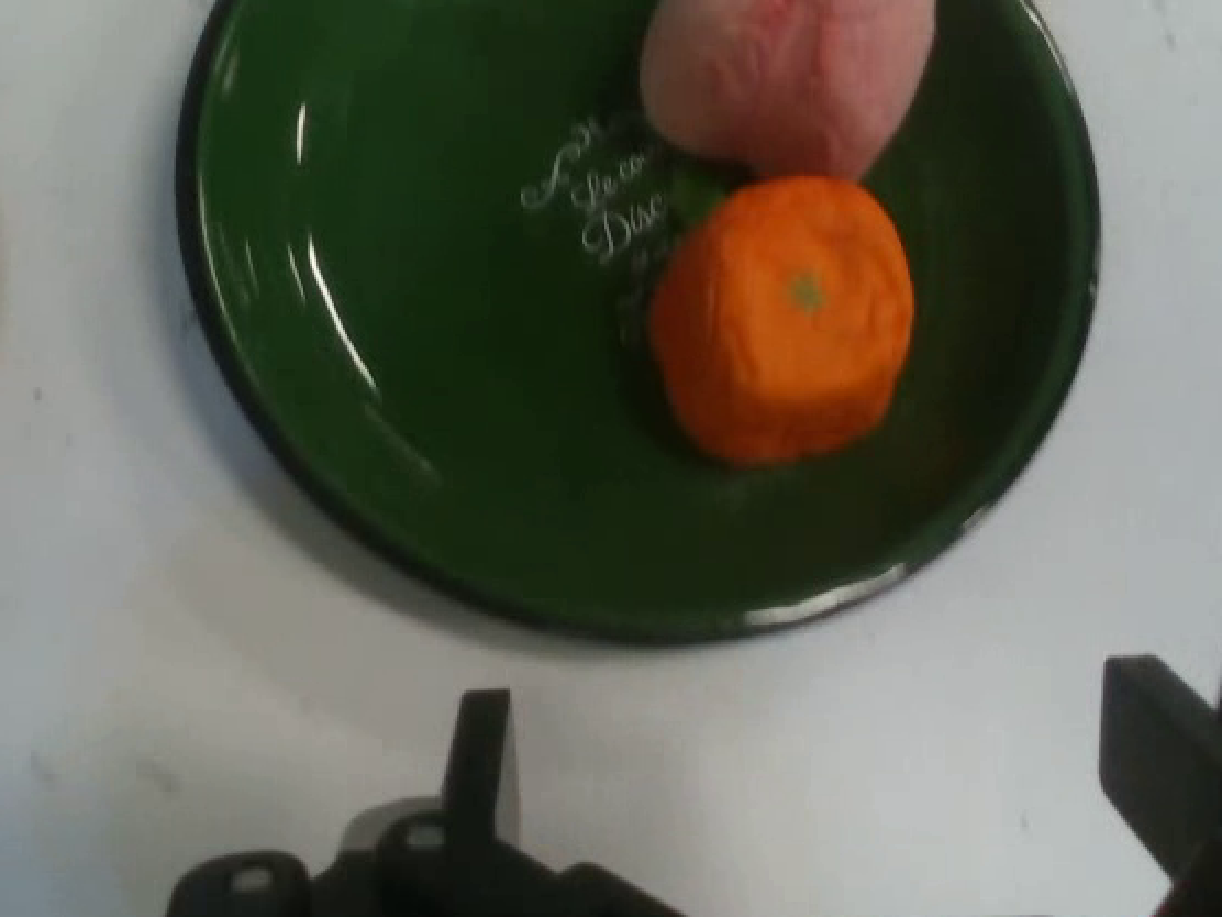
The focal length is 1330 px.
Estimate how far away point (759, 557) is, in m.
0.318
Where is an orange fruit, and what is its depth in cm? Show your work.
Location: (785, 319)
Edges: (748, 186), (819, 454)
Apparent span = √((819 − 748)² + (454 − 186)²) = 277 px
Actual span ≈ 6.8 cm
Depth = focal length × actual span ÷ apparent span = 1330 × 6.8 ÷ 277 = 32.6 cm
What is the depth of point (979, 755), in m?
0.329
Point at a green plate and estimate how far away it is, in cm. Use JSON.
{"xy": [429, 229], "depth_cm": 34.3}
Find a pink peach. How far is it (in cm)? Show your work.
Location: (790, 51)
Edges: (642, 71), (921, 71)
Apparent span = 921 − 642 = 279 px
Actual span ≈ 6.7 cm
Depth = focal length × actual span ÷ apparent span = 1330 × 6.7 ÷ 279 = 31.9 cm
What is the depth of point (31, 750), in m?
0.306
